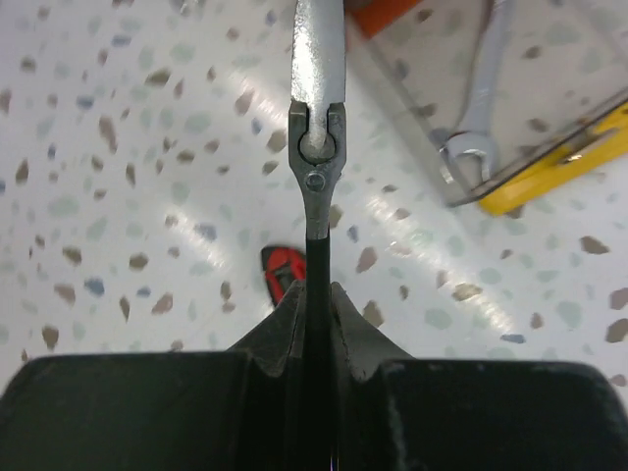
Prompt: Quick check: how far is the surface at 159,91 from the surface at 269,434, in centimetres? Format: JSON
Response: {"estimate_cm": 31.3}

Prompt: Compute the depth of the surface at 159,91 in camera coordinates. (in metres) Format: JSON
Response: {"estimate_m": 0.304}

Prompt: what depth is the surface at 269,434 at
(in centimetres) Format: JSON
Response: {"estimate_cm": 5.5}

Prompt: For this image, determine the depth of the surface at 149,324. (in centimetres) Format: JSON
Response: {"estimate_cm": 30.1}

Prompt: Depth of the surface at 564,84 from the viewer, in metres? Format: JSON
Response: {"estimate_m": 0.270}

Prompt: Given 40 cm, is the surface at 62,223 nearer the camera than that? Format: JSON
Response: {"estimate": true}

